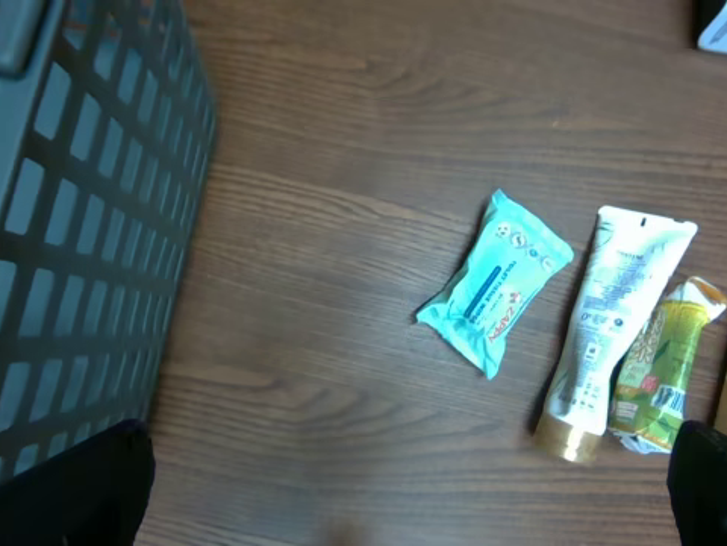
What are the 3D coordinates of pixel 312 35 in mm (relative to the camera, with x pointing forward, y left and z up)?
(444, 45, 212)

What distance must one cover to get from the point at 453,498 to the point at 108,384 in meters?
0.268

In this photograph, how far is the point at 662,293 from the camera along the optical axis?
15.12 inches

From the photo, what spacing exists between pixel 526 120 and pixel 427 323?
8.00 inches

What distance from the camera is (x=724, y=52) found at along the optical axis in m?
0.435

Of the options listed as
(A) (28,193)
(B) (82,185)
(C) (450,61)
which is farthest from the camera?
(C) (450,61)

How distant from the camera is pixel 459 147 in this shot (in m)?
0.429

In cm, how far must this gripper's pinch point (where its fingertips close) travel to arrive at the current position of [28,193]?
16.3

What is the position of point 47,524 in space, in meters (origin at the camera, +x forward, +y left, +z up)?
(0.073, 0.045, -0.036)

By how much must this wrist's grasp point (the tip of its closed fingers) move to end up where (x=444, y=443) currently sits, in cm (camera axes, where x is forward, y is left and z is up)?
(30.1, -5.9, -10.5)

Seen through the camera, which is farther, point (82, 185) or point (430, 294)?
point (430, 294)

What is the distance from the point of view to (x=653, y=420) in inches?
13.38

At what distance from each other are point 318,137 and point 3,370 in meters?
0.302

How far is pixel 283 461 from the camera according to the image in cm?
39.6

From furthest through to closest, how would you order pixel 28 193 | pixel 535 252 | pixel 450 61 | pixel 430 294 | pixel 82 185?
1. pixel 450 61
2. pixel 430 294
3. pixel 535 252
4. pixel 82 185
5. pixel 28 193

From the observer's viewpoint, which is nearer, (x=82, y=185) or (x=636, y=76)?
(x=82, y=185)

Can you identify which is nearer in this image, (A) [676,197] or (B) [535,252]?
(B) [535,252]

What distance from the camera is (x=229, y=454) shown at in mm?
398

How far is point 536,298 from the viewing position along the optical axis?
41.1 centimetres

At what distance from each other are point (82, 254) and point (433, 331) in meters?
0.264

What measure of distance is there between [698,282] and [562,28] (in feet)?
0.857

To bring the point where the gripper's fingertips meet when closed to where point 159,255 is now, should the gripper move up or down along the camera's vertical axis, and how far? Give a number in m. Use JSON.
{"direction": "up", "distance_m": 0.045}

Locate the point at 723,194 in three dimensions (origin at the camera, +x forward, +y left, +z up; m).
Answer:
(0.421, -0.328, 0.071)

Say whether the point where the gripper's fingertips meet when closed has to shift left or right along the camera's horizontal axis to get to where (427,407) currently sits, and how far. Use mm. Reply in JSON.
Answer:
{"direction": "right", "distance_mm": 46}

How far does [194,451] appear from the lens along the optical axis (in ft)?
1.306

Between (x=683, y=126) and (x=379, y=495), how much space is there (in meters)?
0.424

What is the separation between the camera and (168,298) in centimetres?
36.2
